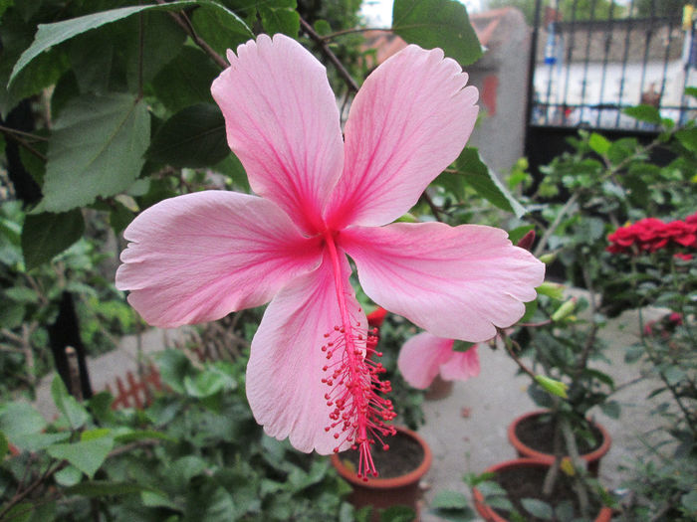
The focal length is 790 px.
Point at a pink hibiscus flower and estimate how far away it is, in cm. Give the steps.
Position in the image: (323, 232)
Edges: (275, 435), (403, 50)
Span in pixels = √((403 - 275)² + (435 - 50)²) = 406 px
Actual span ≈ 13.6 cm
Depth = focal length · actual span / span in pixels = 790 · 13.6 / 406 = 26.5 cm
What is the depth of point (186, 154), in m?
0.312
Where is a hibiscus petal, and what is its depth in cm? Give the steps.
Position in the image: (210, 257)
Edges: (116, 274), (316, 241)
Span in pixels = √((316 - 116)² + (274 - 241)²) = 203 px
Actual span ≈ 6.7 cm
Depth = focal length · actual span / span in pixels = 790 · 6.7 / 203 = 26.1 cm
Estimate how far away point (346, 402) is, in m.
0.269
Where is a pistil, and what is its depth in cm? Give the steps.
Position in the image: (355, 381)
Edges: (328, 232), (369, 474)
Span in pixels = √((369 - 328)² + (474 - 232)²) = 245 px
Actual span ≈ 8.4 cm
Depth = focal length · actual span / span in pixels = 790 · 8.4 / 245 = 27.1 cm
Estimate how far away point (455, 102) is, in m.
0.254
